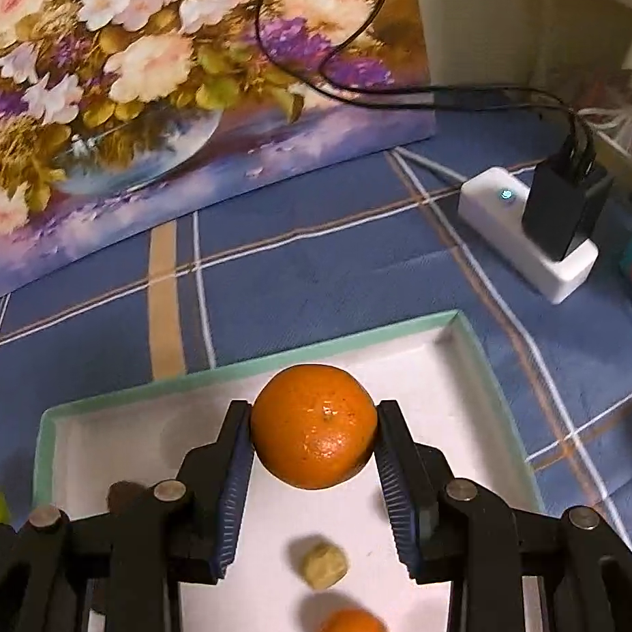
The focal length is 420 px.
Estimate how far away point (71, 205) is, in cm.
34.1
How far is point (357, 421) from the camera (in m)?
0.103
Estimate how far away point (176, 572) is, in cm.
6.1
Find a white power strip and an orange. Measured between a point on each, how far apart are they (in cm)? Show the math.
White power strip: pixel (495, 198), depth: about 29.0 cm
Orange: pixel (313, 419), depth: about 10.2 cm
Difference across the image: about 17.8 cm
Depth difference = 29.0 - 10.2 = 18.8 cm
Distance = sqrt(difference across the image^2 + depth difference^2) = sqrt(17.8^2 + 18.8^2) = 25.9 cm
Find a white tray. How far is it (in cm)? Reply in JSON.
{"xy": [264, 610], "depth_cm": 18.5}
